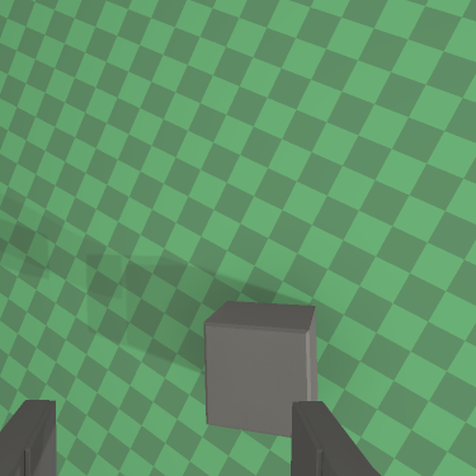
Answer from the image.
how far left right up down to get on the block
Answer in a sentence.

The alignment correction needed for the block in the gripper's own frame is 3.3 centimeters right and 0.3 centimeters up.

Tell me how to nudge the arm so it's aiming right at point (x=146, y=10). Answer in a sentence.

To aim the arm at point (x=146, y=10), jog it 1.5 centimeters left and 16.2 centimeters up.

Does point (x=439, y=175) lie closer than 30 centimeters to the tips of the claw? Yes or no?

yes

